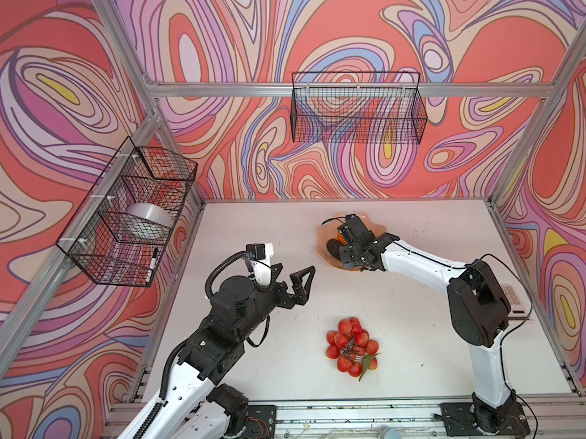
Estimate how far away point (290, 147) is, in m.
1.108
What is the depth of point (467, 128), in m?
1.060
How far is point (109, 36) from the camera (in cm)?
78.4
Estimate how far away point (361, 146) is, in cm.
111.5
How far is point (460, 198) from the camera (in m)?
1.291
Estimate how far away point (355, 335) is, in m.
0.832
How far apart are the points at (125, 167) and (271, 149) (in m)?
0.463
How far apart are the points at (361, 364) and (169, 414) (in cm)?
49.1
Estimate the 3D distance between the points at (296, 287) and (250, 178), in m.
0.703
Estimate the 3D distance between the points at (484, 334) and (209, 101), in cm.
97.6
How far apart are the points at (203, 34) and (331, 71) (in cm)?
35.8
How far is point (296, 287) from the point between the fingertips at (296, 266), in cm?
10.2
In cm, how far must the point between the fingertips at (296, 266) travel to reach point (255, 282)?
13.0
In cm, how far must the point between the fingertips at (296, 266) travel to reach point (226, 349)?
25.1
